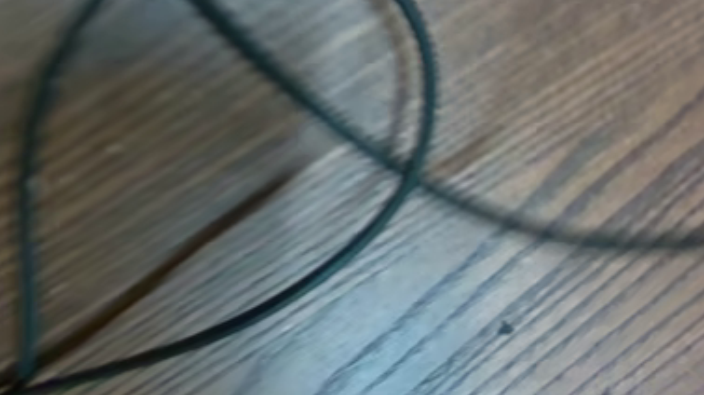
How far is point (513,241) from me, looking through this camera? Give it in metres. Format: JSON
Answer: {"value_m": 0.173}
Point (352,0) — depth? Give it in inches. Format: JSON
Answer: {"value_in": 5.7}
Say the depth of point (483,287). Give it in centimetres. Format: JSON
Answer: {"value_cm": 17.4}
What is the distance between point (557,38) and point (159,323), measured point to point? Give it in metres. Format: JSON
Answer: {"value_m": 0.126}
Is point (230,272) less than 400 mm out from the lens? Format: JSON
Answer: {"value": true}
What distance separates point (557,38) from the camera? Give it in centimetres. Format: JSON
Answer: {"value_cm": 16.1}
